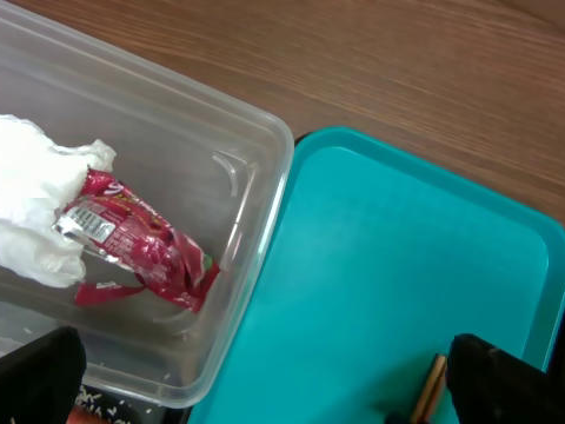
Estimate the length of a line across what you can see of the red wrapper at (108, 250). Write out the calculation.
Real size ≈ 10.5 cm
Edge pixels: (63, 213), (175, 304)
Size in pixels = sqrt((175 - 63)^2 + (304 - 213)^2) = 144 px
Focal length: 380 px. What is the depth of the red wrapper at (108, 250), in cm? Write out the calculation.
Depth = focal length * real size / size in pixels = 380 * 10.5 / 144 = 27.7 cm
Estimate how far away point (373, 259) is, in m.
0.350
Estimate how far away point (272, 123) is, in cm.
23.3
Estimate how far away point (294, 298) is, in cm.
33.7
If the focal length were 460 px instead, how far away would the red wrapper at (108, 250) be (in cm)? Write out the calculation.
Depth = focal length * real size / size in pixels = 460 * 10.5 / 144 = 33.5 cm
